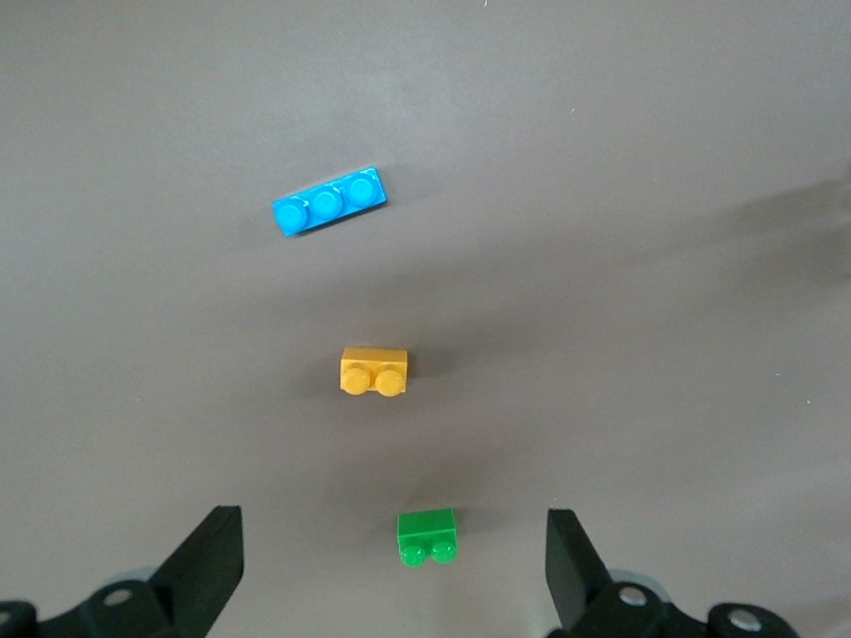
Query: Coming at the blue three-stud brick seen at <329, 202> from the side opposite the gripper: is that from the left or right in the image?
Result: left
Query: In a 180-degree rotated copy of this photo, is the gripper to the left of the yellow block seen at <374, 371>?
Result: yes
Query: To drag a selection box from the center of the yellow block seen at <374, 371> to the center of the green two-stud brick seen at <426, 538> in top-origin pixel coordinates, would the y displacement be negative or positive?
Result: positive
